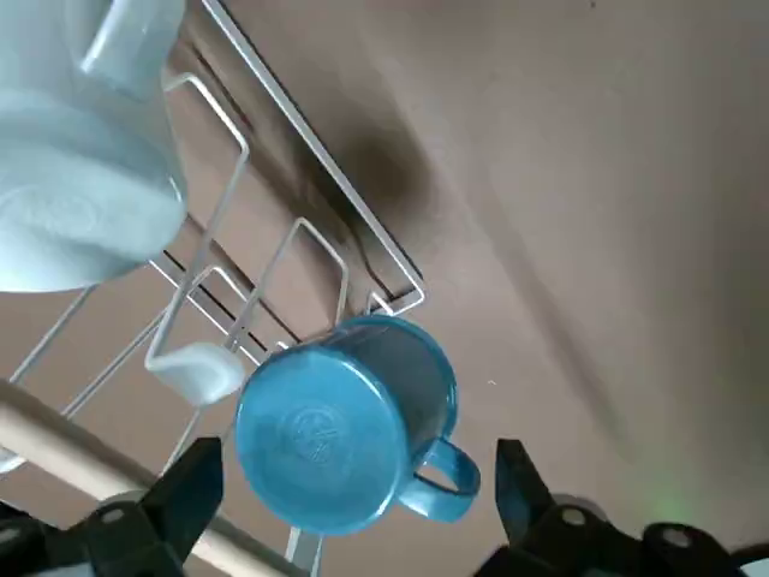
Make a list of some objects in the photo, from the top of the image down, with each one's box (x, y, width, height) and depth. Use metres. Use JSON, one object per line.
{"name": "white wire dish rack", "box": [0, 0, 427, 576], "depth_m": 0.122}
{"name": "light blue mug", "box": [0, 0, 187, 292], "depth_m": 0.101}
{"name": "blue mug", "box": [236, 315, 243, 220], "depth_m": 0.147}

